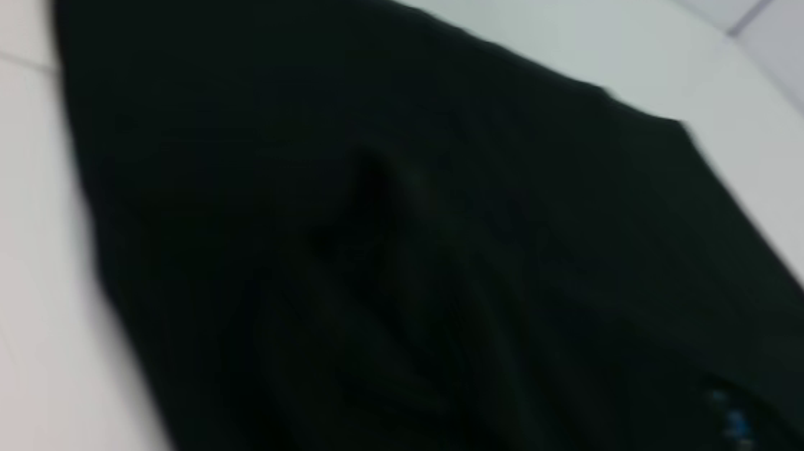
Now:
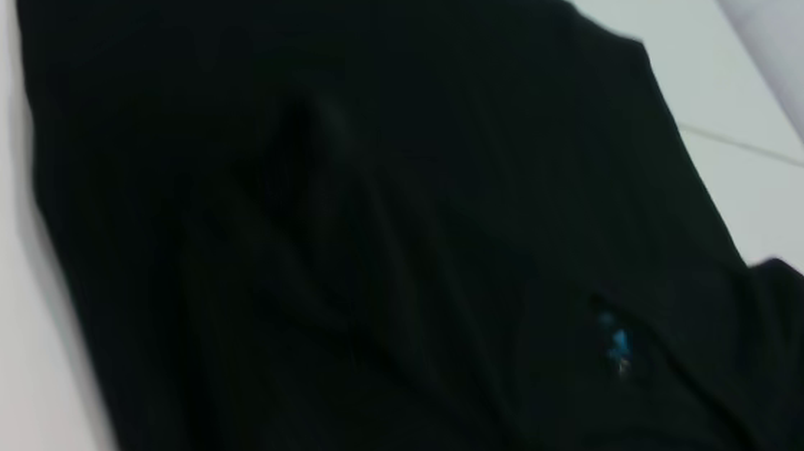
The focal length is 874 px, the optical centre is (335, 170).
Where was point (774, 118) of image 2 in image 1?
out of view
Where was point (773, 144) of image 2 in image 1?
out of view
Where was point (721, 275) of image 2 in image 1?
out of view
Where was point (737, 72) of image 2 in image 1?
out of view
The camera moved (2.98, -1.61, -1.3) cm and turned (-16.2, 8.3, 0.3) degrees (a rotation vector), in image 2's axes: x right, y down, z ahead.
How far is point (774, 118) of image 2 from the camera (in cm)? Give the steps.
Same point in image 1: out of view, so can't triangulate
Depth ≈ 87.6 cm
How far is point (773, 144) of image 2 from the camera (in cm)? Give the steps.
Same point in image 1: out of view, so can't triangulate
Depth ≈ 82.4 cm
